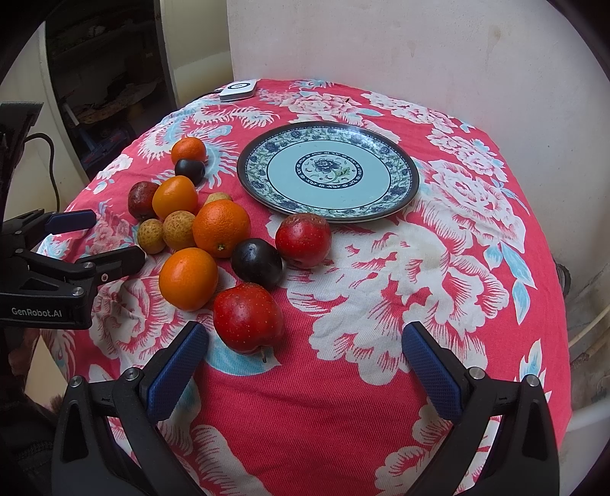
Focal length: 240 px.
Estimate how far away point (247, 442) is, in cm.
8.0
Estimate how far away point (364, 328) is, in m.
0.115
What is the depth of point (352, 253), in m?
0.142
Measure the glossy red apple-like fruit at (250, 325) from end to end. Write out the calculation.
True size ≈ 2.9 cm
Edges: (236, 286), (259, 350)
Size in pixels = √((259 − 236)² + (350 − 286)²) = 68 px
